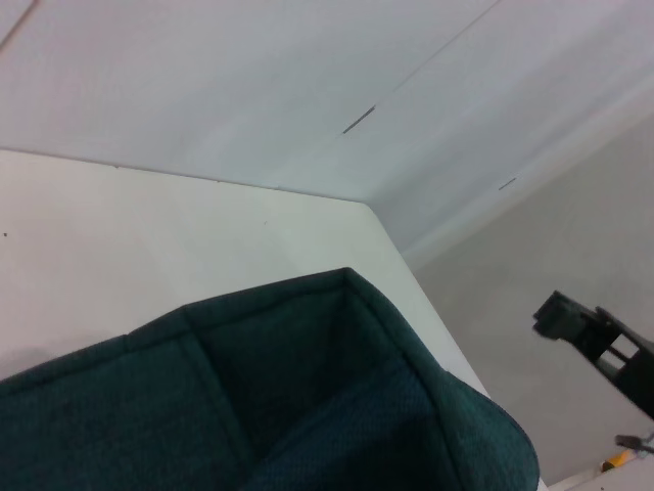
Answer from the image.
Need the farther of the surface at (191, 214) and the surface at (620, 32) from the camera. The surface at (620, 32).
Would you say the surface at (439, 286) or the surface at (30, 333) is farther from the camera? The surface at (439, 286).
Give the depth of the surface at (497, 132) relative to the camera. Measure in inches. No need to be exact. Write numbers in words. Thirty-six inches.
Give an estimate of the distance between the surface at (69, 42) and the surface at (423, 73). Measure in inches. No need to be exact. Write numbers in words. Fourteen inches.
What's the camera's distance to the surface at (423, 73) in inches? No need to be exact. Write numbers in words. Twenty-four inches.
